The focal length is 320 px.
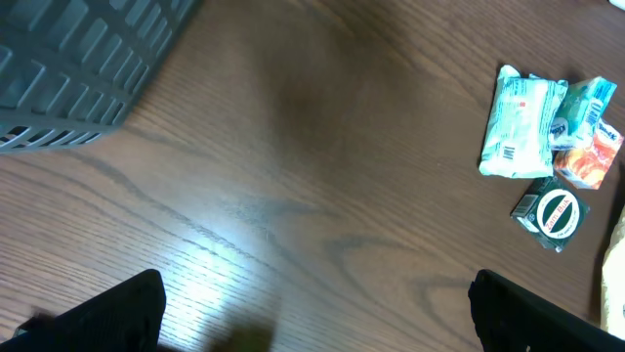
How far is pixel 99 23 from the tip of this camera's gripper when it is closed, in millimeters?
196

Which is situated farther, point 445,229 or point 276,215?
point 445,229

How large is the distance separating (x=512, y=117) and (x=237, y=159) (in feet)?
0.980

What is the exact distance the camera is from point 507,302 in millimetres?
76

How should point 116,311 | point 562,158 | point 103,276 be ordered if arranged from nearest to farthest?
point 116,311, point 103,276, point 562,158

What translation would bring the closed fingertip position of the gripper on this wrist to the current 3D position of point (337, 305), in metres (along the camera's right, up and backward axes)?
(0.025, -0.106, -0.249)

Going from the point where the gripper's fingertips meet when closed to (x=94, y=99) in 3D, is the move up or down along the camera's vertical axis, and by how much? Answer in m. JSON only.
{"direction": "up", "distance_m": 0.090}

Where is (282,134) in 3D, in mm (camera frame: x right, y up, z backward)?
(-34, 44, -332)

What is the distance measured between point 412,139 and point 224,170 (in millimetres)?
207

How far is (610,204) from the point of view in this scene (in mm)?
395

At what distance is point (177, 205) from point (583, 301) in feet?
1.625

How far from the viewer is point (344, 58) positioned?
13.41 inches

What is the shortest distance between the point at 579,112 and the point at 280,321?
15.14 inches

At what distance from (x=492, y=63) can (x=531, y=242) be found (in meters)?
0.218

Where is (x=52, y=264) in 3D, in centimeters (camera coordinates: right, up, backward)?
(-25.4, -8.4, -30.2)

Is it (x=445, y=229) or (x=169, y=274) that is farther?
(x=445, y=229)

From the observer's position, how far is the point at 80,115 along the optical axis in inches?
8.87

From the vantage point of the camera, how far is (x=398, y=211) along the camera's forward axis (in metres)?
0.353

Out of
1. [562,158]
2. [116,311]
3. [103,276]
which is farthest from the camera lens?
[562,158]

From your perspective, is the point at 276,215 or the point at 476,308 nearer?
the point at 476,308

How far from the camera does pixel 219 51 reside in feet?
1.053

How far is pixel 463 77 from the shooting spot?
0.362 meters

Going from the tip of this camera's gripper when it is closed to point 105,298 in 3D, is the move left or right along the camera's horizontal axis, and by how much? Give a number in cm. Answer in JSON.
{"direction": "left", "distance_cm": 4.9}

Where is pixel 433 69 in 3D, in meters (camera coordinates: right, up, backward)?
(0.133, 0.120, -0.356)

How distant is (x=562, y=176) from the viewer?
37.0cm

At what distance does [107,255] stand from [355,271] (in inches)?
9.95

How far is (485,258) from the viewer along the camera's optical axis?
0.370 meters
